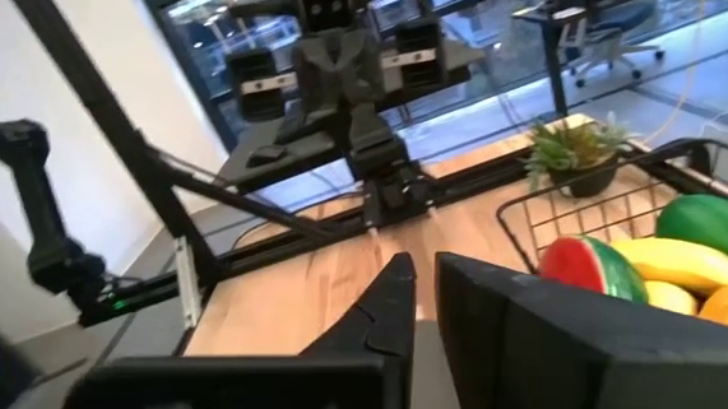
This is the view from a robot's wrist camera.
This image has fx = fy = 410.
Q1. i need the depth for point [682, 40]
A1. ~3.18 m

Q2. 4 m — is point [499, 136] closer than that to the camera?
A2. yep

Q3. What's the length of the vector from point [682, 40] to point [181, 372]?
A3. ~4.32 m

Q4. depth of point [181, 372]
A4. ~0.04 m

Q5. For this image, is the camera closer to point [213, 66] or not, when compared with point [10, 21]?
A5. nope

